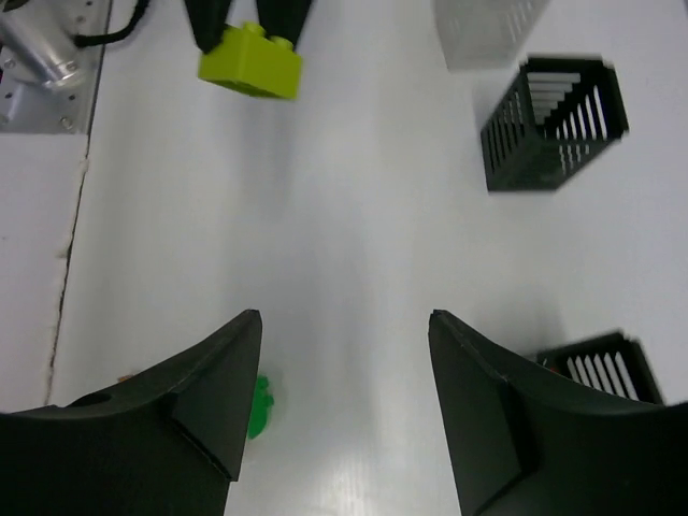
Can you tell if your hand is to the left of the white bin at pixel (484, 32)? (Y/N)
Y

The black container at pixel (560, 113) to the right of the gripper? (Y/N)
Y

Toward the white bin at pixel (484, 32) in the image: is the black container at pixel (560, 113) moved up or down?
Up

